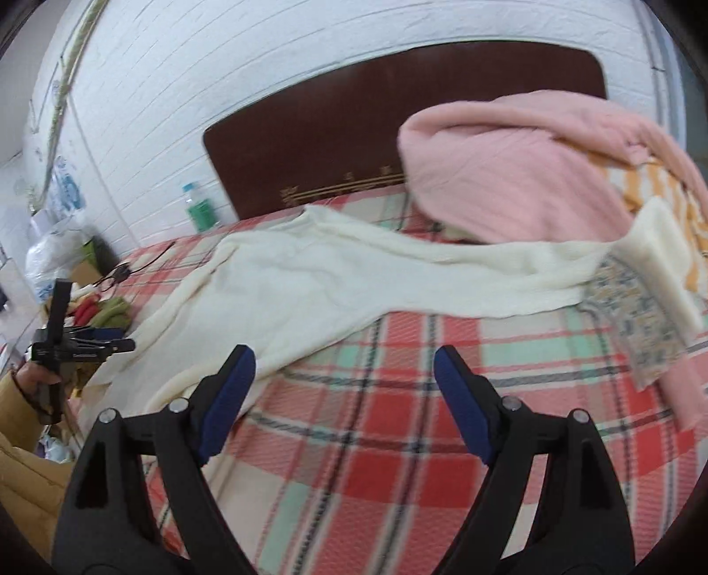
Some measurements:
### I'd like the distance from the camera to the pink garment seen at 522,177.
8.7 inches

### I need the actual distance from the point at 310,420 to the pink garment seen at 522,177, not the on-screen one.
11.8 inches

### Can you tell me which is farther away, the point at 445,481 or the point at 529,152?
the point at 529,152

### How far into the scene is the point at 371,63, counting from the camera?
13.6 inches

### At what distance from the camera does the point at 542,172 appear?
8.2 inches

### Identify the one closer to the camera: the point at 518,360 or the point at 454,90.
the point at 518,360

